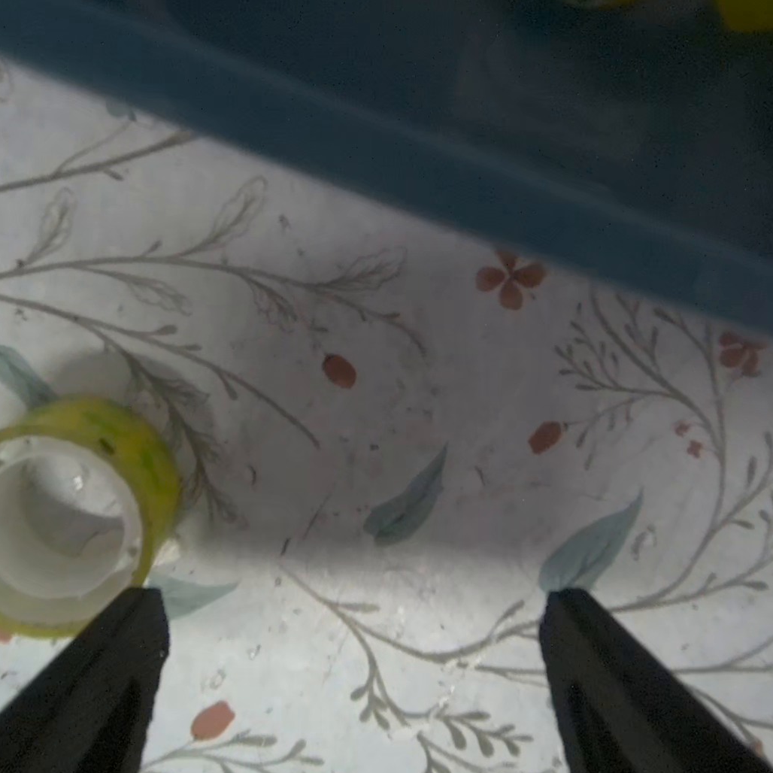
Question: Must the jaws be moved left so they line up with the tape roll at column 54, row 506? Return a boolean.
Answer: True

Question: The tape roll at column 54, row 506: still ahead of the fingertips after they advance 10 mm in the direction they face? Return a boolean.
Answer: True

Question: vertical gripper-frame offset to the tape roll at column 54, row 506?
Answer: Up: 6 mm.

